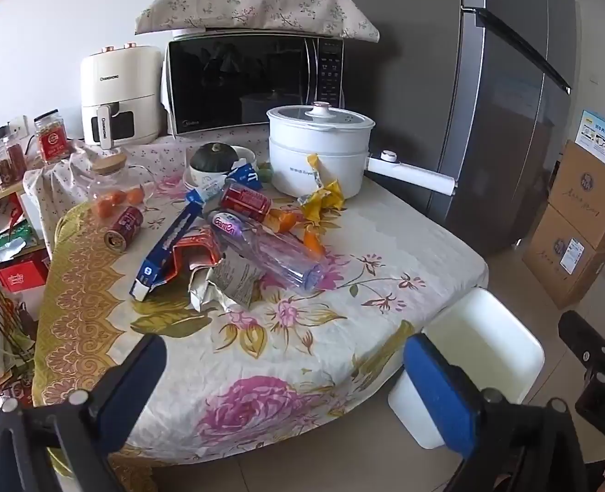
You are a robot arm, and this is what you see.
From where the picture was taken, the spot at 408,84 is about 65.9 cm away.
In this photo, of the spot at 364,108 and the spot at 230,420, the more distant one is the spot at 364,108.
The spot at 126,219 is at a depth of 43.7 cm.
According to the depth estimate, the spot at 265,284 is 40.3 cm from the camera.
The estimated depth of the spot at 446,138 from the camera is 60.7 cm.
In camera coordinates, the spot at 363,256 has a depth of 46.8 cm.
